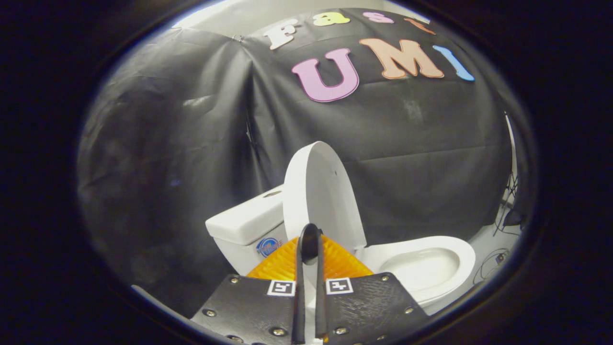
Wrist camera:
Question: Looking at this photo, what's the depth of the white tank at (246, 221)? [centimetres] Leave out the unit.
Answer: 19.9

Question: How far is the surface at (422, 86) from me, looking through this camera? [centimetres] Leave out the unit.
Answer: 42.9

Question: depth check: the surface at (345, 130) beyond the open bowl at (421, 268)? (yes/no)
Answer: yes

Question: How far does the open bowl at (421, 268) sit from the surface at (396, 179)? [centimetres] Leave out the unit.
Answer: 43.5

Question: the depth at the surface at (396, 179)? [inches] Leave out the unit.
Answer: 24.1

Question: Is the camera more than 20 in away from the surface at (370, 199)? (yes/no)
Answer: yes

